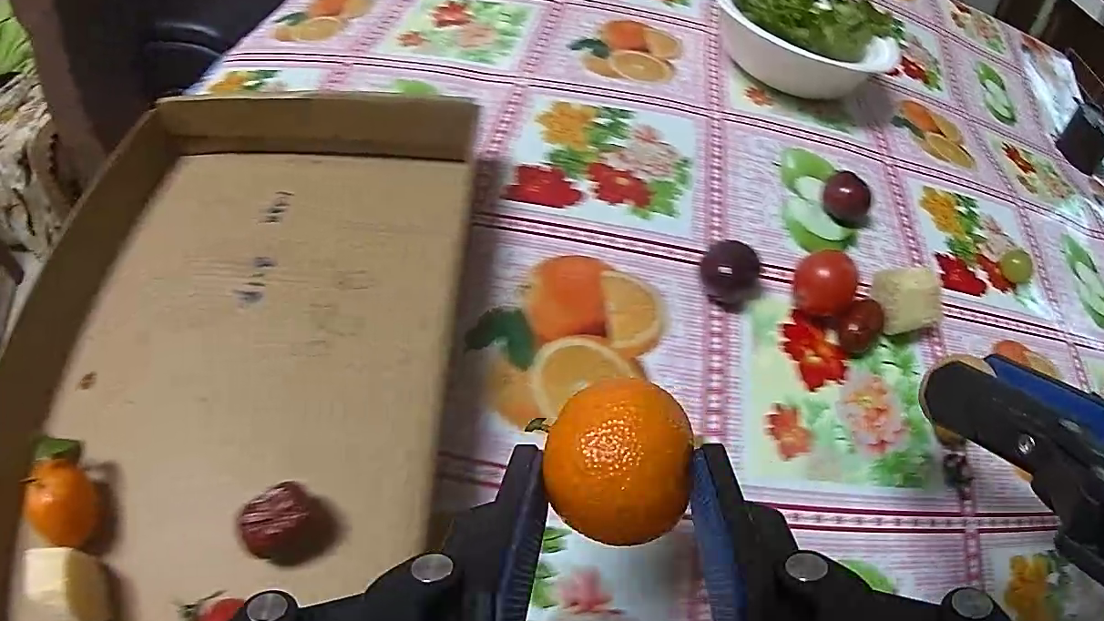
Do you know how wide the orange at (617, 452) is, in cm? 2.9 cm.
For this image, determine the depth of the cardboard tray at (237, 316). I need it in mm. 201 mm.
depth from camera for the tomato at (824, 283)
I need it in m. 0.235 m.
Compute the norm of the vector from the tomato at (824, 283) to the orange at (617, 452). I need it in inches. 6.4 in.
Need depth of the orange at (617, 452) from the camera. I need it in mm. 105 mm.
